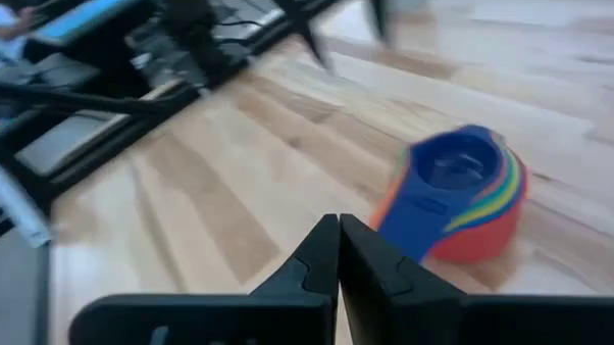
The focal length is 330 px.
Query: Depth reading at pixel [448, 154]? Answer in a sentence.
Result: It's about 0.228 meters away.
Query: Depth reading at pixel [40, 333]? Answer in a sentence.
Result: It's about 0.347 meters away.
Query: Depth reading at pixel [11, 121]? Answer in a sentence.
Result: It's about 0.747 meters away.
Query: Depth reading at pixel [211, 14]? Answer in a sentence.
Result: It's about 0.550 meters away.
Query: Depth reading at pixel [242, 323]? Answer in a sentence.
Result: It's about 0.034 meters away.
